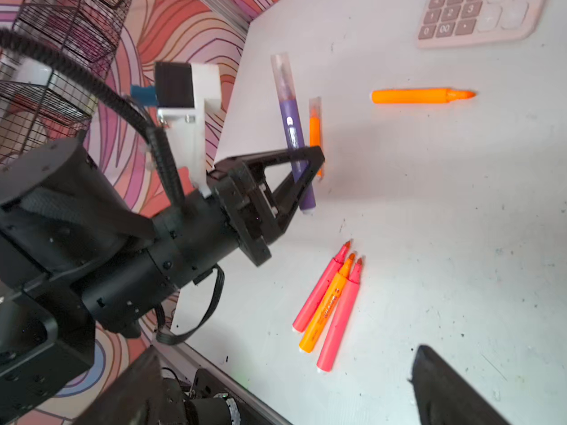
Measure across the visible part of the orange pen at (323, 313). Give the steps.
Actual span ≈ 11.9 cm
Endpoints: (304, 351), (354, 253)
Apparent span = √((354 - 304)² + (351 - 253)²) = 110 px
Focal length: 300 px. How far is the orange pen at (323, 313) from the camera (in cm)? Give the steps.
Distance from the camera = focal length · actual span / apparent span = 300 · 11.9 / 110 = 32.5 cm
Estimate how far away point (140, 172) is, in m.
0.645
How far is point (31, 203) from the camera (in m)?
0.151
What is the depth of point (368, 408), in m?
0.286
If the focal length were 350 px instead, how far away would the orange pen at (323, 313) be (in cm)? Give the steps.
Distance from the camera = focal length · actual span / apparent span = 350 · 11.9 / 110 = 37.9 cm
